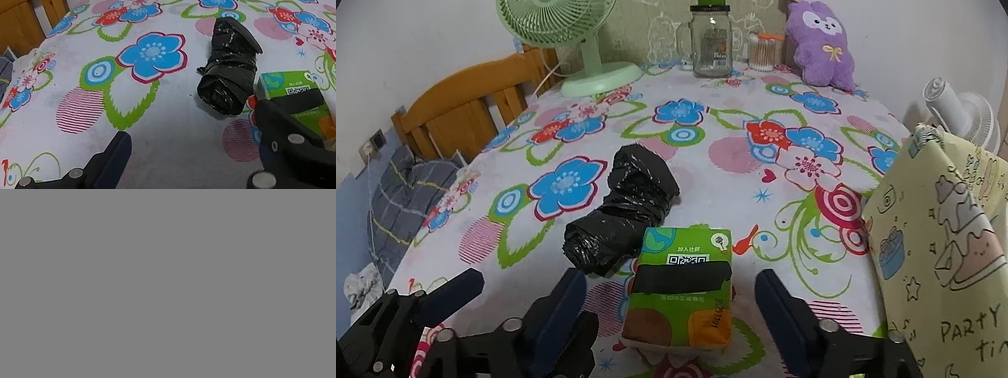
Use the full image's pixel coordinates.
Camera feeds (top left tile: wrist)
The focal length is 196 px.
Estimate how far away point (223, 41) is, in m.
0.179
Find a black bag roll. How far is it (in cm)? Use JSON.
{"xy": [229, 73], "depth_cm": 15.1}
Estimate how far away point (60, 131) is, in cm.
14.8
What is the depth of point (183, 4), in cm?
32.0
